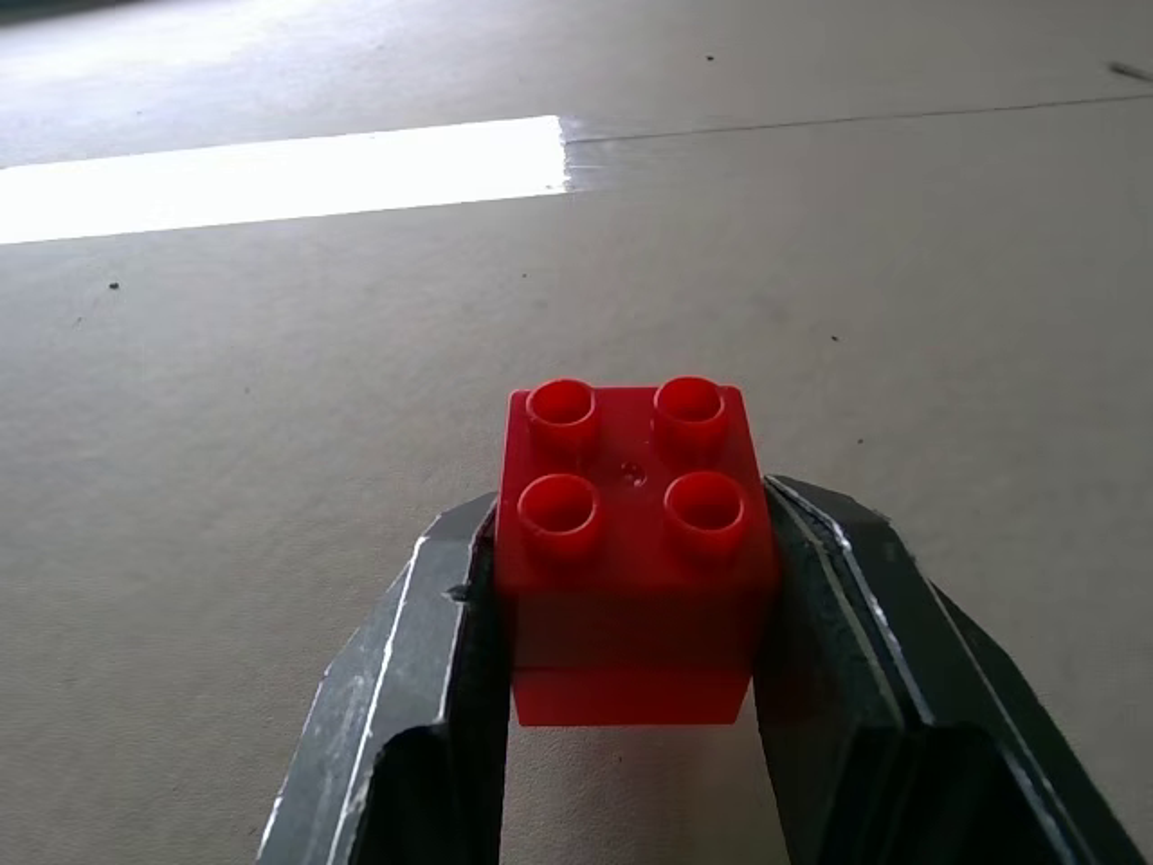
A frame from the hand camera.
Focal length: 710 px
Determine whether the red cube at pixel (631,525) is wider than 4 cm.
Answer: No.
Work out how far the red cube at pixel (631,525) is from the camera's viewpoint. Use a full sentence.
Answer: The distance between the lens and the red cube at pixel (631,525) is 7.7 cm.
